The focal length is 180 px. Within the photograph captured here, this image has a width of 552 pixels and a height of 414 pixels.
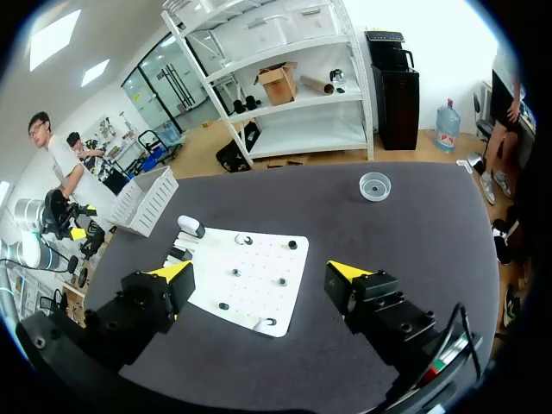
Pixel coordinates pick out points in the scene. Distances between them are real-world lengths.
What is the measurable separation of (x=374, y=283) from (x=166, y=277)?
0.095 meters

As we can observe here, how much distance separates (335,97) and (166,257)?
1.281m

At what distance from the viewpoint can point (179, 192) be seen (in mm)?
546

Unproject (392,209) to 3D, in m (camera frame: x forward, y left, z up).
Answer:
(0.255, -0.214, -0.014)

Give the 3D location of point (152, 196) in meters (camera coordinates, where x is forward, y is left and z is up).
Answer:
(0.477, 0.341, 0.015)

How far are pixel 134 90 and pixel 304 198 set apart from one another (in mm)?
4889

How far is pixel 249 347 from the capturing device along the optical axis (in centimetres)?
19.8

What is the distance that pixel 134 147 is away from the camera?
11.293 ft

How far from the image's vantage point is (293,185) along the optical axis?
1.231 ft

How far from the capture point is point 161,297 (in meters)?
0.062

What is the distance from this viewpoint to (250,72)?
1.410 m

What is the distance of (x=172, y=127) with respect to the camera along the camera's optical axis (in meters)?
2.987

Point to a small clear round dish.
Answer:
(376, 185)

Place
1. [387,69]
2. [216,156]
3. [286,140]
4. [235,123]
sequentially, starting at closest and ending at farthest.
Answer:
[387,69] → [286,140] → [216,156] → [235,123]

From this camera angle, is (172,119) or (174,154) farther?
(172,119)

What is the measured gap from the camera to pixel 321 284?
0.752 ft

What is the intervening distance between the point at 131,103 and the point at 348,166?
5.024 meters

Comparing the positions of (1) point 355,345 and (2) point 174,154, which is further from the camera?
(2) point 174,154

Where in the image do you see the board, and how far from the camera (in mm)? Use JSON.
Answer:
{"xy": [259, 258], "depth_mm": 288}
